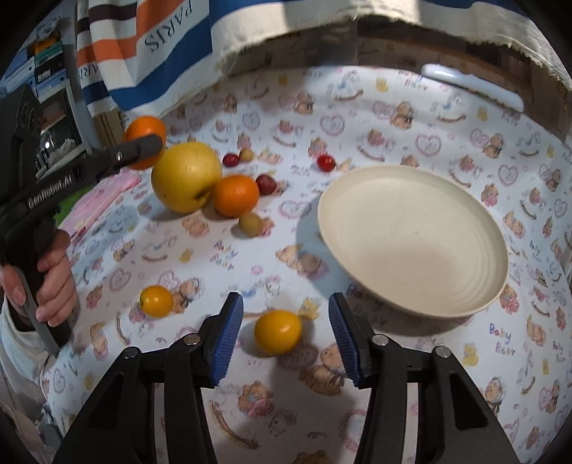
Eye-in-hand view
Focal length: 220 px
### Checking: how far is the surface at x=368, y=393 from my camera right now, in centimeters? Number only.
10.4

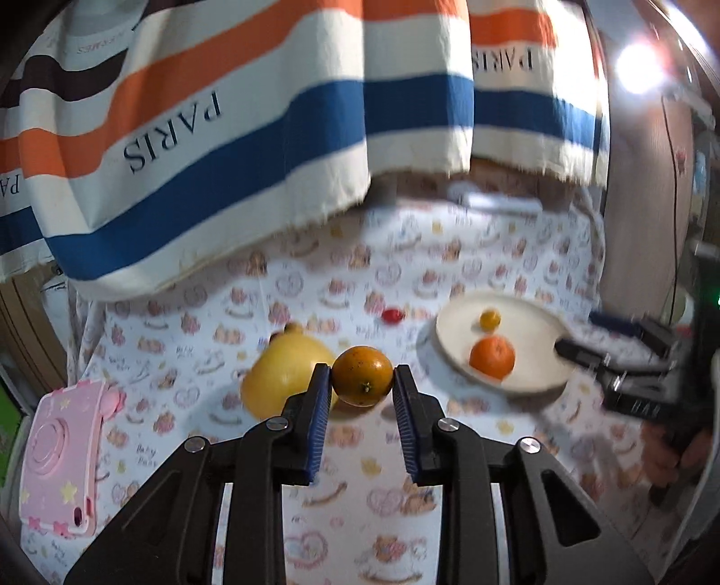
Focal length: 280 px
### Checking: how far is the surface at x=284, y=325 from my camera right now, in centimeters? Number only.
36.9

